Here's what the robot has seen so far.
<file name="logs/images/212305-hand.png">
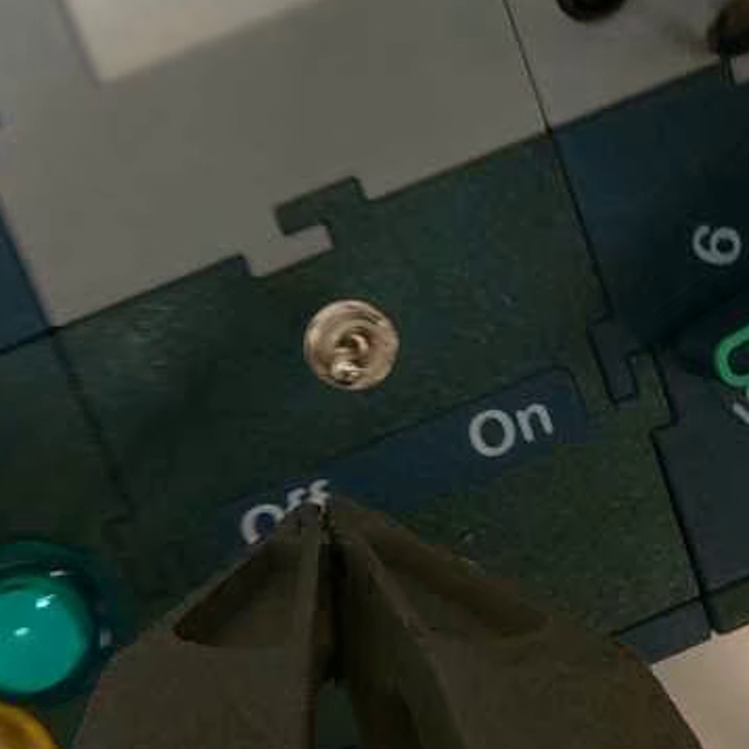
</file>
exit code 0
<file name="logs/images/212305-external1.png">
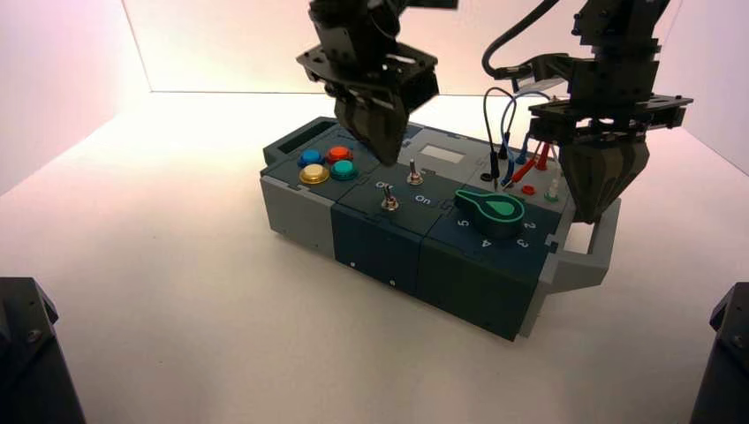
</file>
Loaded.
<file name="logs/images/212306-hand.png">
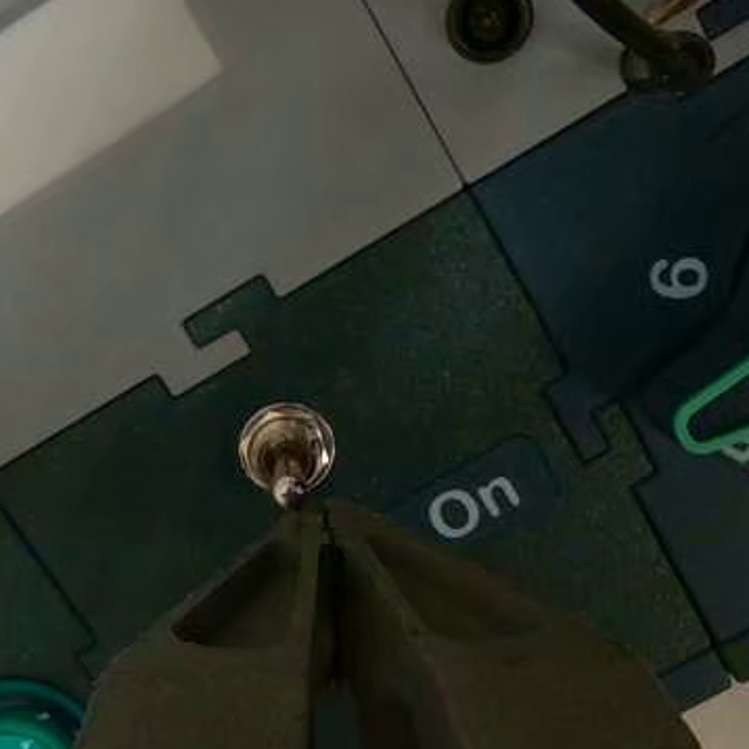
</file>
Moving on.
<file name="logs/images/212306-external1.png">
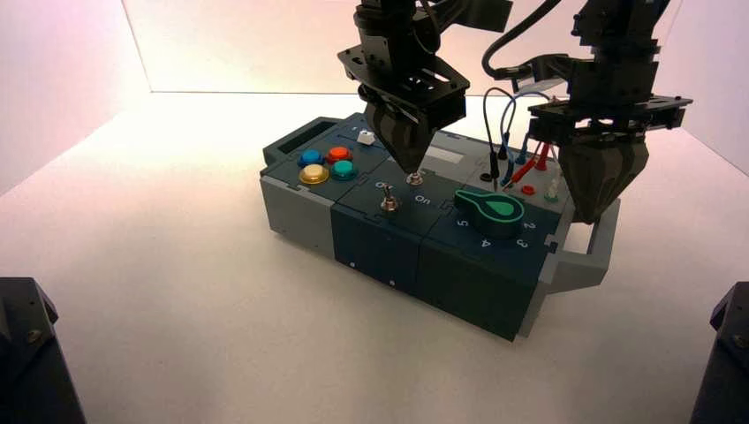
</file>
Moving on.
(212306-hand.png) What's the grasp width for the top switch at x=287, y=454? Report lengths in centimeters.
1.8 cm
